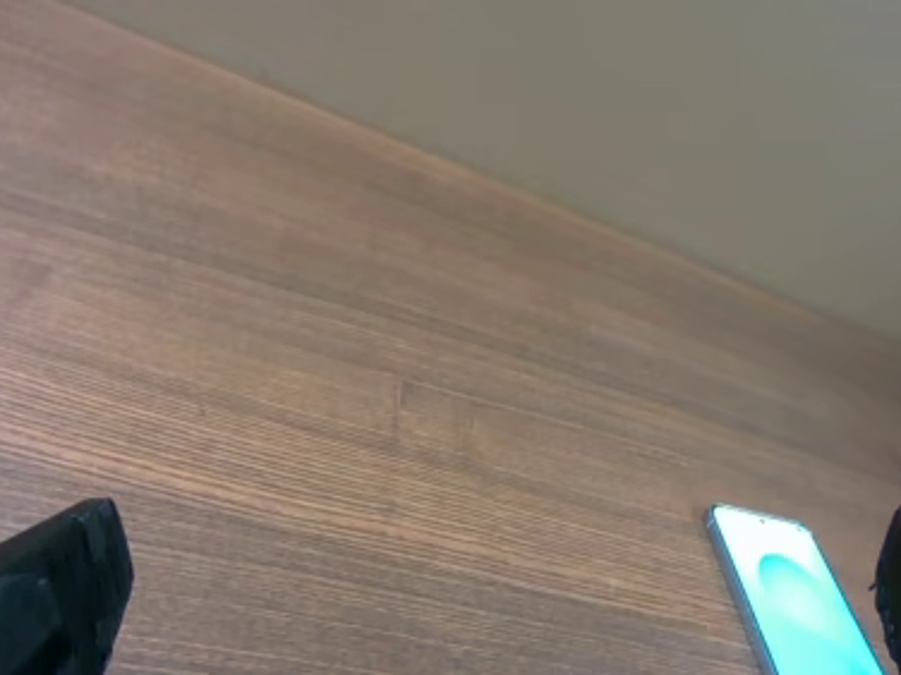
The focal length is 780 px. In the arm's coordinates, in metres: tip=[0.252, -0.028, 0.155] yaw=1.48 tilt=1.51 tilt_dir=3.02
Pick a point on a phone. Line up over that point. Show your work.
Phone: pixel (799, 621)
Where the gripper would land: below the image
Gap right in the image ≈ 0.236 m
Gap up in the image ≈ 0.169 m
Image right, in the arm's axes = (cos(yaw), sin(yaw)) = (cos(1.48), sin(1.48)) = (0.091, 0.996)
Image up, in the arm's axes = (-sin(yaw), cos(yaw)) = (-0.996, 0.091)
Move = gap right × image right + gap up × image up = 0.236 × (0.091, 0.996) + 0.169 × (-0.996, 0.091) = (-0.147, 0.250) m
New position = tip + move = (0.252, -0.028) + (-0.147, 0.250) = (0.105, 0.222) m
Distance to move = √((-0.147)² + 0.250²) = 0.290 m
Lined up to begin with (within 0.02 m)? 0.290 ≥ 0.02, so no
